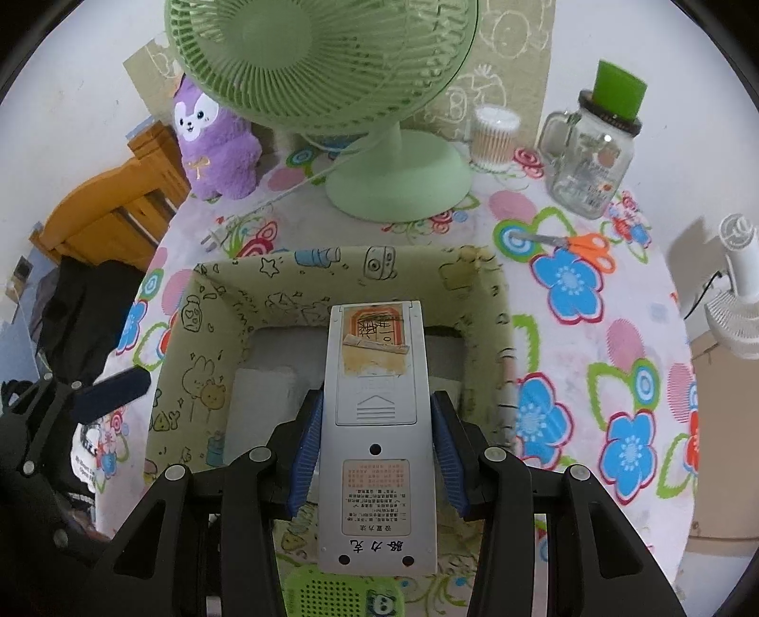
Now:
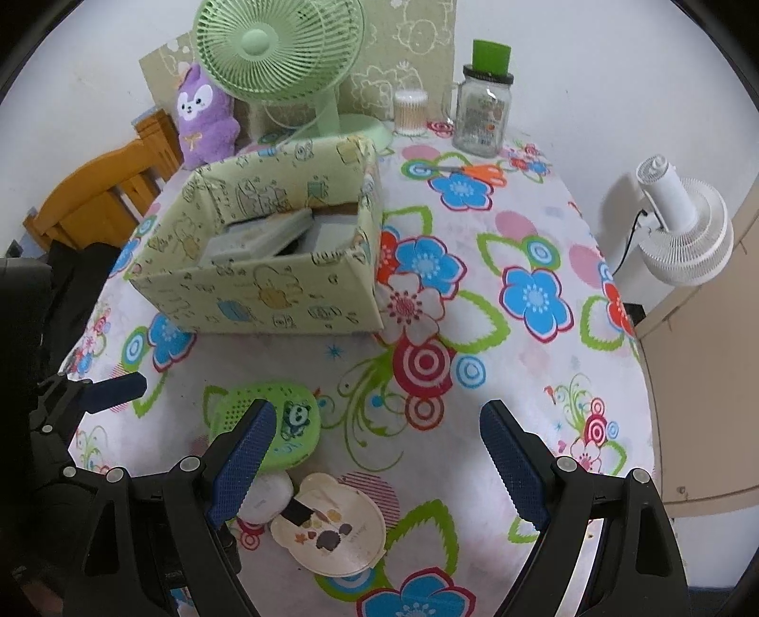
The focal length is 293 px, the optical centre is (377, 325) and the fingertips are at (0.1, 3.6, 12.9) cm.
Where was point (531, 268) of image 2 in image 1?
[634, 412]
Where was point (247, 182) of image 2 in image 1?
[282, 296]
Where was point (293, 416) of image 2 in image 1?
[378, 605]
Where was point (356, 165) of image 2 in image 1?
[466, 292]
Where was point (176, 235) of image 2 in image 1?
[187, 393]
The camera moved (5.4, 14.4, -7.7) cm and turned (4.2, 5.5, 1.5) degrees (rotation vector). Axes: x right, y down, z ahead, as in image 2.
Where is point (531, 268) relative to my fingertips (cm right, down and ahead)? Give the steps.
Same point in image 1: (634, 412)
Lens distortion: too large to triangulate
Depth ≈ 26.8 cm
Right of the camera ≈ 15.9 cm
Down from the camera ≈ -5.8 cm
From the fingertips = (right, down, depth) - fingertips = (15.9, -5.8, 26.8) - (0.1, 3.6, 12.9) = (15.8, -9.4, 13.9) cm
Between the fingers? no
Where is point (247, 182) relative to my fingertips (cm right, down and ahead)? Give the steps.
Same point in image 1: (282, 296)
Lens distortion: too large to triangulate
Depth ≈ 25.5 cm
Right of the camera ≈ -13.4 cm
Down from the camera ≈ -14.7 cm
From the fingertips = (right, down, depth) - fingertips = (-13.4, -14.7, 25.5) - (0.1, 3.6, 12.9) = (-13.5, -18.3, 12.6) cm
Between the fingers? no
